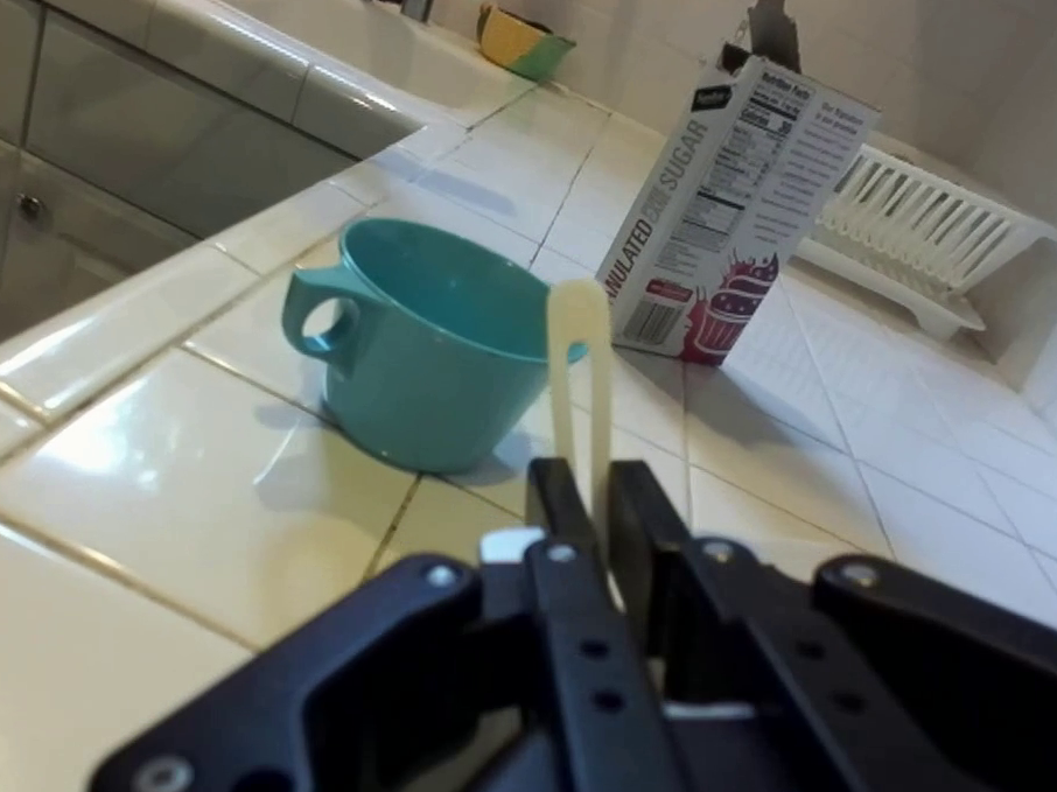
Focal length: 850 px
How much is the width of the two-handled blue cup? Round it.
Approximately 4 inches
what is distance of the two-handled blue cup to the camera
Round it.
Approximately 11 inches
For this image, determine the depth of the granulated sugar box. Round it.
Approximately 18 inches
